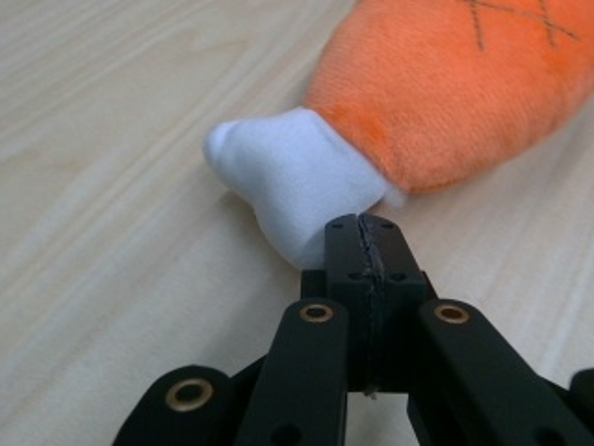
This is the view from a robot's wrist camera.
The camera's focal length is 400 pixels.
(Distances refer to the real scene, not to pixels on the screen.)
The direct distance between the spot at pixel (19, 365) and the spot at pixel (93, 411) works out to 0.025 metres.
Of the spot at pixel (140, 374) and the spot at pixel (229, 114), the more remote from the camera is the spot at pixel (229, 114).
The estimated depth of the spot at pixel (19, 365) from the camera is 0.115 metres.
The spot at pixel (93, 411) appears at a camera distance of 0.109 metres.
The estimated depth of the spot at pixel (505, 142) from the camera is 0.115 metres.
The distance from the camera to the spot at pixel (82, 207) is 0.135 metres.
